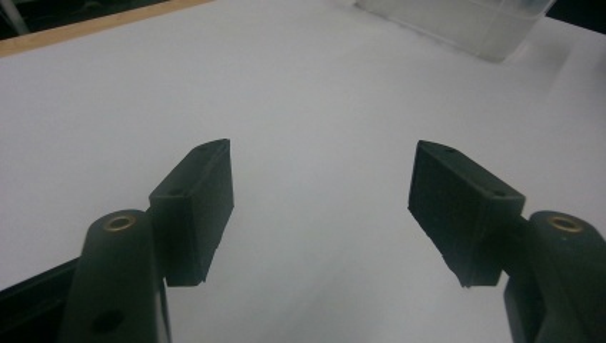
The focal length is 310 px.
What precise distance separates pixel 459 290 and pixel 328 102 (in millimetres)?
178

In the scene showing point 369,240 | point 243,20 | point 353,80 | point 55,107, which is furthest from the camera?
point 243,20

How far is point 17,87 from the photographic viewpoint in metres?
0.247

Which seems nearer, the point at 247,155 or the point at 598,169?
the point at 247,155

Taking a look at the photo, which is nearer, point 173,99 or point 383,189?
point 383,189

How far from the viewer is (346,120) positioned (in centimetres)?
26.1

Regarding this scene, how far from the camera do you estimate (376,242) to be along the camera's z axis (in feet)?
0.606

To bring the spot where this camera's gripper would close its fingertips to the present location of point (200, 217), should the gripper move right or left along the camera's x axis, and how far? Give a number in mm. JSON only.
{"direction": "left", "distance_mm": 31}

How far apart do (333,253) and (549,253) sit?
12.3 cm

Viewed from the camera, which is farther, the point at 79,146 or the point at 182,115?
the point at 182,115

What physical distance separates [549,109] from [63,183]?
41.6cm

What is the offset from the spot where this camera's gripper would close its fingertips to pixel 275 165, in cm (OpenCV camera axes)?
(-2.4, 0.0, 11.1)

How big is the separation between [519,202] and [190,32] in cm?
35.8

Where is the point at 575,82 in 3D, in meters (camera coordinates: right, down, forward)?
(0.309, -0.102, 0.350)

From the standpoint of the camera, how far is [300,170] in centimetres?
21.7

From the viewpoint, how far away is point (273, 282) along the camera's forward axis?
0.162 m

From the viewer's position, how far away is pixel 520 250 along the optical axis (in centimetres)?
7.2

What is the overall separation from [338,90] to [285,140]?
88mm

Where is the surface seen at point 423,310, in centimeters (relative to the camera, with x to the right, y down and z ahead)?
(6.2, 7.2, 16.0)

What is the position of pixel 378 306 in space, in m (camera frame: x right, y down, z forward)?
(0.038, 0.069, 0.159)

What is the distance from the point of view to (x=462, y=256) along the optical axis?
0.082 m

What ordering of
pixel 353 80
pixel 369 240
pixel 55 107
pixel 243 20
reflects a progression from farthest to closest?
pixel 243 20, pixel 353 80, pixel 55 107, pixel 369 240

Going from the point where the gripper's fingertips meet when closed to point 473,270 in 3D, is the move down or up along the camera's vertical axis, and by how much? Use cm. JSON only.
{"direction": "down", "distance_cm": 3.0}

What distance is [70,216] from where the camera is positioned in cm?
17.6

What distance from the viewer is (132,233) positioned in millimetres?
68

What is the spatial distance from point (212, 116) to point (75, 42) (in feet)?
0.594

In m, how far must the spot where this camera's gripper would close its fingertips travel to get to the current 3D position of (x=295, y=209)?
0.092
